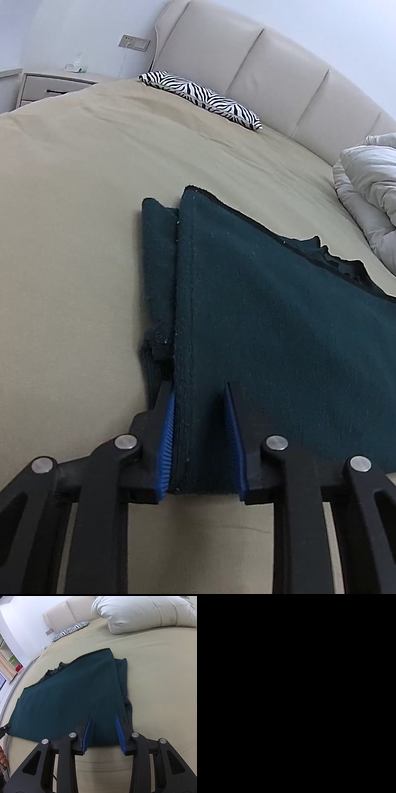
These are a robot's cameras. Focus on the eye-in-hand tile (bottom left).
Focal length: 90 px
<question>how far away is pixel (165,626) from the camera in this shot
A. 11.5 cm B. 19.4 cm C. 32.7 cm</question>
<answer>C</answer>
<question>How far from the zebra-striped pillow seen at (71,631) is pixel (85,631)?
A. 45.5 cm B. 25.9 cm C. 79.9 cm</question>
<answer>A</answer>
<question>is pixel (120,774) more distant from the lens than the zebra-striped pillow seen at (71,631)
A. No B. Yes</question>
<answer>A</answer>
